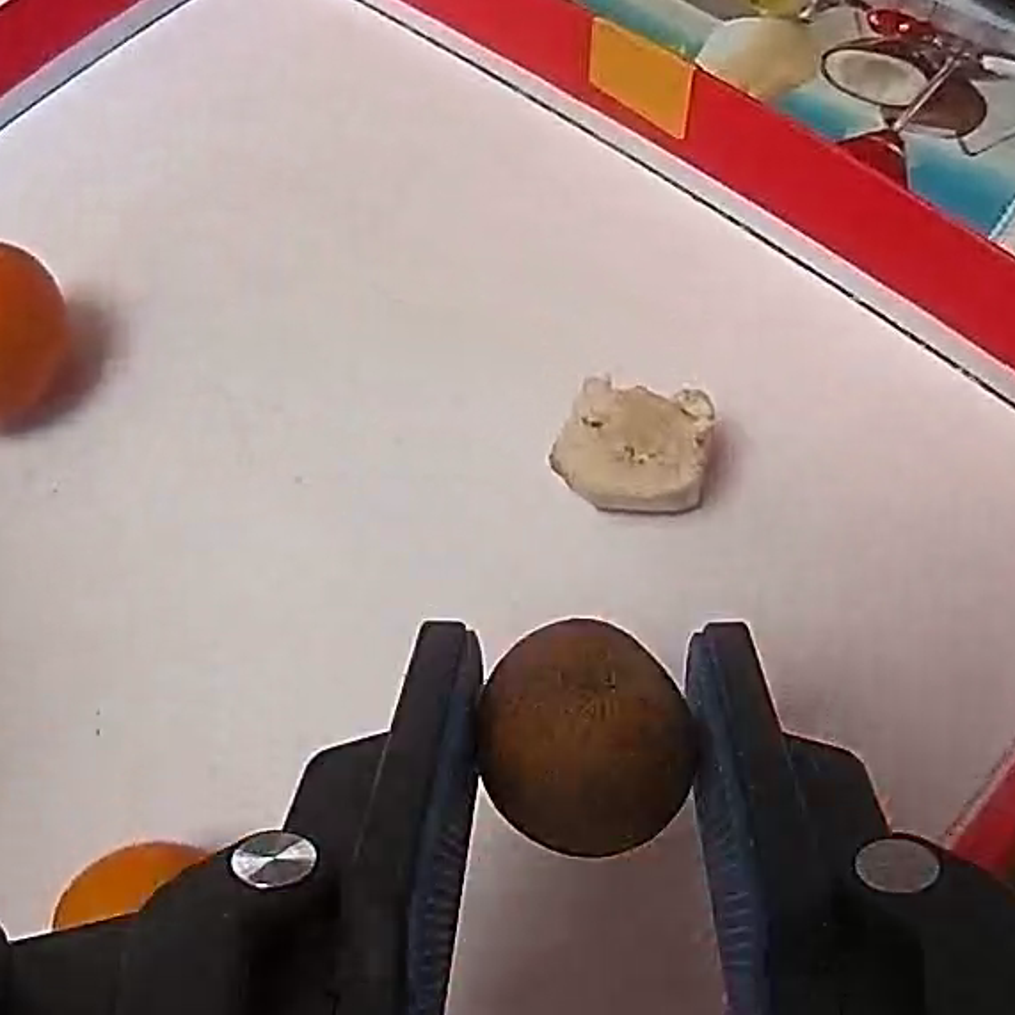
Is the width of the brown round fruit at pixel (583, 722) above 5cm?
no

